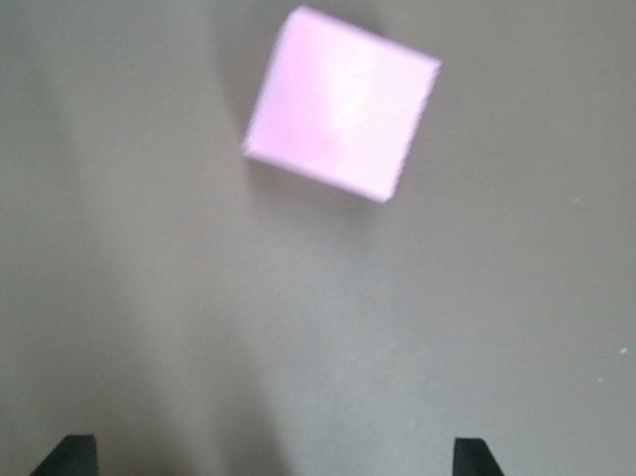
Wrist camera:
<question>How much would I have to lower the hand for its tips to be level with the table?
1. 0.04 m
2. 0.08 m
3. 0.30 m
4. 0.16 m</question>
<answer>4. 0.16 m</answer>
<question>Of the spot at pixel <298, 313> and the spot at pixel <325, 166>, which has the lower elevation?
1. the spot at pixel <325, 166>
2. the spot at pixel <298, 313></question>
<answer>2. the spot at pixel <298, 313></answer>
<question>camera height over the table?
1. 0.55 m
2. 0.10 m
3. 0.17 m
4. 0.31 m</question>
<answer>4. 0.31 m</answer>
